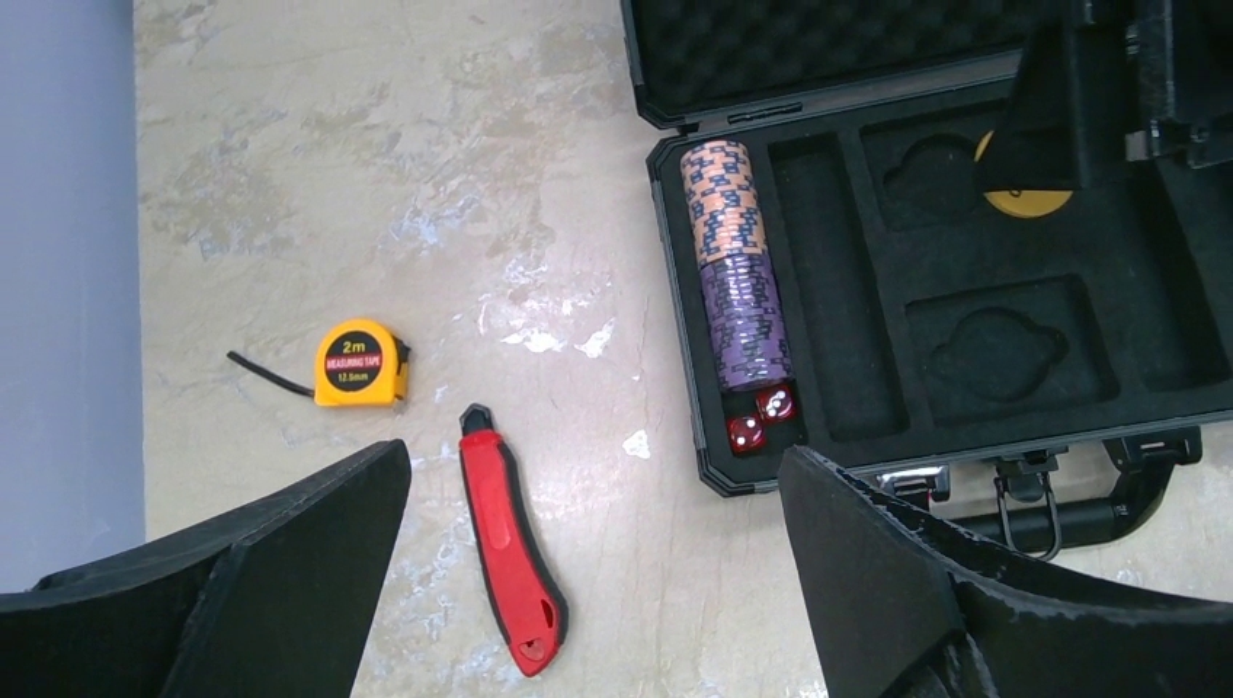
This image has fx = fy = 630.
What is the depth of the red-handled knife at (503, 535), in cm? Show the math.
Real size ~ 15.5 cm
Opposite edges: (461, 416), (549, 661)
Apparent size = sqrt((549 - 461)**2 + (661 - 416)**2) = 260 px
Depth = focal length * real size / apparent size = 630 * 15.5 / 260 = 37.6 cm
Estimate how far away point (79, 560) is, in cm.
39.4
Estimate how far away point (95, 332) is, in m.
0.44
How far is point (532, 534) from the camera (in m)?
0.39
